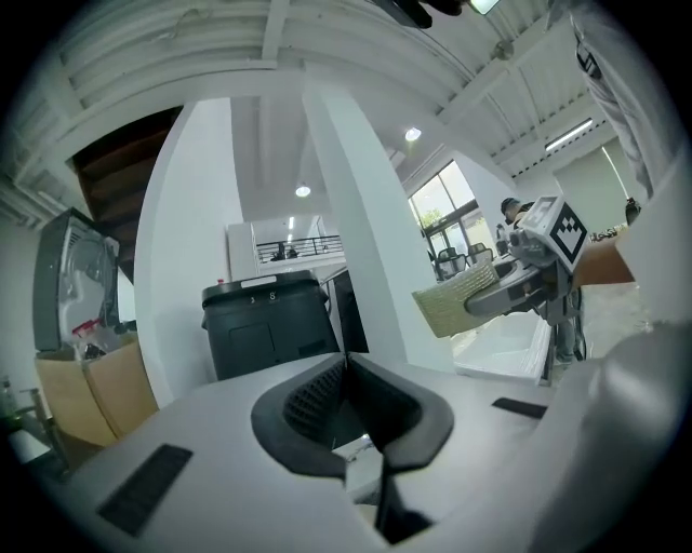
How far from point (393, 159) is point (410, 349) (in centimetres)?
583.3

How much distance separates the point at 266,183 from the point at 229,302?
4615 millimetres

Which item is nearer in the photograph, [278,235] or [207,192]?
[207,192]

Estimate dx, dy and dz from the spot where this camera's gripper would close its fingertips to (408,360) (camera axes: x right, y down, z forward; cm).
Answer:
(17.7, 20.6, 32.3)

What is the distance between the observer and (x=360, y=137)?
60.0 cm

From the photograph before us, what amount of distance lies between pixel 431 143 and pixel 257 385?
6.235 meters

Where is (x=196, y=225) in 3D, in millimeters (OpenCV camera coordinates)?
(-1009, -323, 856)

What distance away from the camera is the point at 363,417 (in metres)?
0.087

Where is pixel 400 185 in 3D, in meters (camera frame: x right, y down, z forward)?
(0.224, -0.358, 0.602)

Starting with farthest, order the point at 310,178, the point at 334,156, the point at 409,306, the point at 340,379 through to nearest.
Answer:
1. the point at 310,178
2. the point at 334,156
3. the point at 409,306
4. the point at 340,379

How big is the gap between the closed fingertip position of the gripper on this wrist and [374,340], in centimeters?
54.4

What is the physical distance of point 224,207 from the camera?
165.7cm

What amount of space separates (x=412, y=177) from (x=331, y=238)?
374.1 cm

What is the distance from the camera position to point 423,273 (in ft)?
1.728

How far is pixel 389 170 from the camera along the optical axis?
60.3 centimetres

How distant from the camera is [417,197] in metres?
5.831

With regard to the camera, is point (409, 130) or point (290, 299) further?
point (409, 130)

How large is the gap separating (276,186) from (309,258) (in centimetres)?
257.0

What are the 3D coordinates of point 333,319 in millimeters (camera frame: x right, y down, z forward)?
(-87, 336, 1155)

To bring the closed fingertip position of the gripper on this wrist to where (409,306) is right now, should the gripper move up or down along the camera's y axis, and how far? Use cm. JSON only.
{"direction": "down", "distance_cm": 4.8}

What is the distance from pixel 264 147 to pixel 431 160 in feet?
16.673

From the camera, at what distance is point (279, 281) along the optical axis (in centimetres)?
61.6

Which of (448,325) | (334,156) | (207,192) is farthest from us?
(207,192)

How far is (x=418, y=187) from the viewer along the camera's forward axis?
562.2cm

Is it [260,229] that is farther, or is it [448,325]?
[260,229]

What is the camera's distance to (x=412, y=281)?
1.644 ft

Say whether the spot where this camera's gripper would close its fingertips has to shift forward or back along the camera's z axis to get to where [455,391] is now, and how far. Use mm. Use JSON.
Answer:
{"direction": "back", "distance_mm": 57}
